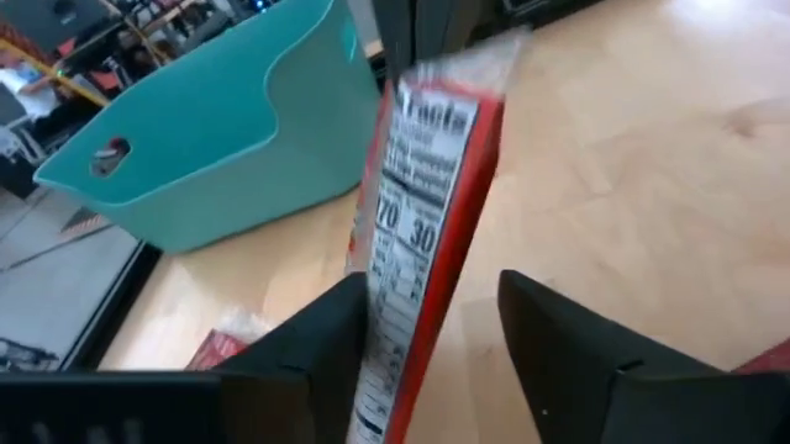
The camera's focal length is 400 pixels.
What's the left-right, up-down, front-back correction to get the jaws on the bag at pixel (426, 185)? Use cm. 0.4 left / 3.5 up / 1.7 back
